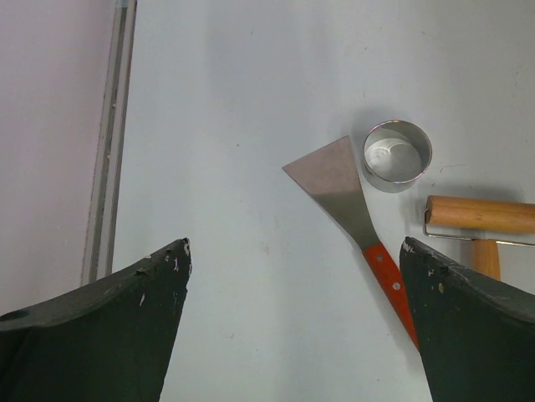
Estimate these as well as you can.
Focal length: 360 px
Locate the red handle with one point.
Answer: column 387, row 274
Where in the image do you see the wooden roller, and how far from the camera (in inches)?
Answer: column 484, row 216, 13.5 inches
